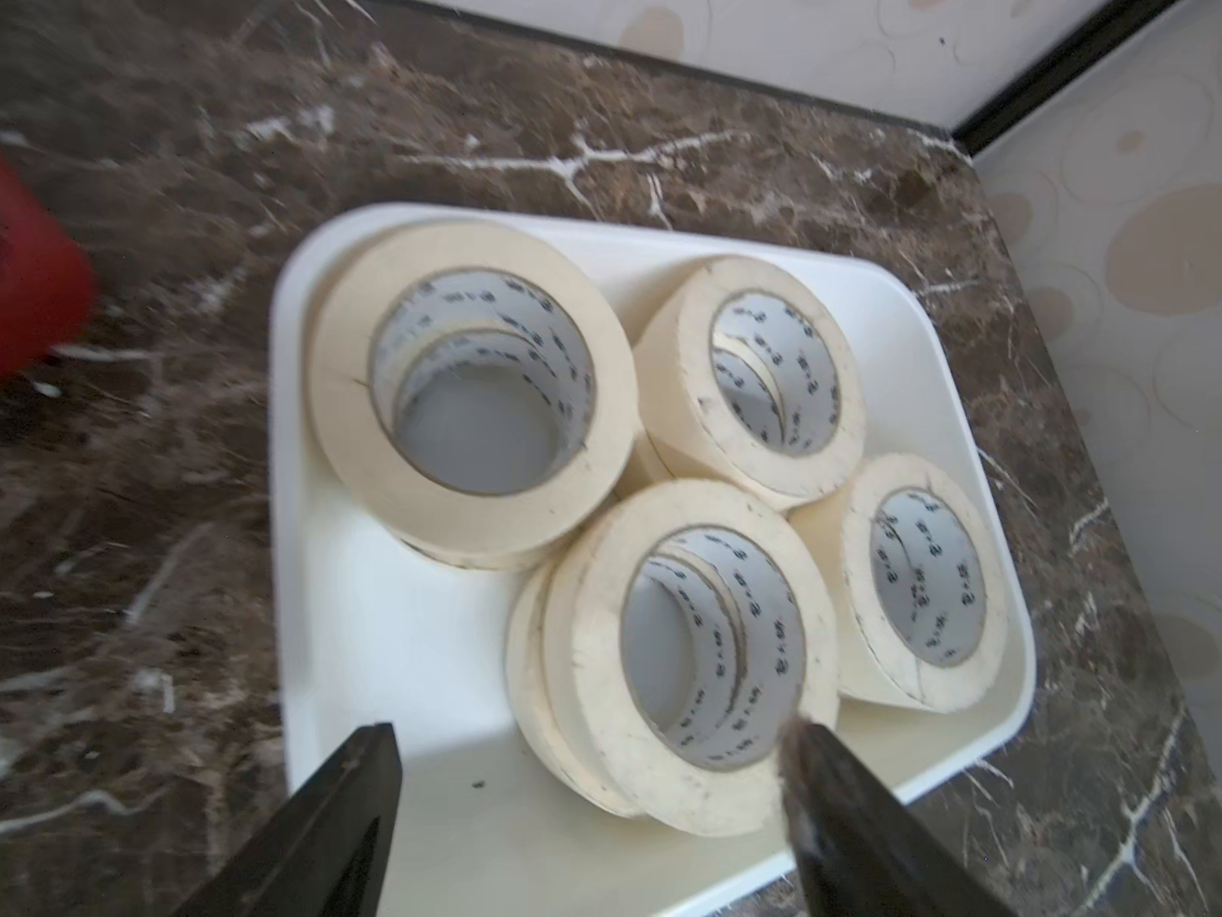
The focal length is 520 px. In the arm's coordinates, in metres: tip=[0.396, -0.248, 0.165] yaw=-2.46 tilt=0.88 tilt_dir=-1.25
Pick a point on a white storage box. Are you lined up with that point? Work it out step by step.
White storage box: at (282, 476)
Spot straight below the gripper: (455, 690)
Gap right in the picture: about -0.068 m
Gap up in the picture: about 0.063 m
Picture right, in the arm's axes = (cos(yaw), sin(yaw)) = (cos(-2.46), sin(-2.46)) = (-0.777, -0.630)
Picture up, in the arm's axes = (-sin(yaw), cos(yaw)) = (0.630, -0.777)
Move = gap right * picture right + gap up * picture up = -0.068 * (-0.777, -0.630) + 0.063 * (0.630, -0.777) = (0.093, -0.006) m
Target = tip + move = (0.396, -0.248) + (0.093, -0.006) = (0.489, -0.254) m
Distance to move = sqrt(0.093^2 + (-0.006)^2) = 0.093 m
Lined up (within 0.02 m)? 0.093 >= 0.02, so no
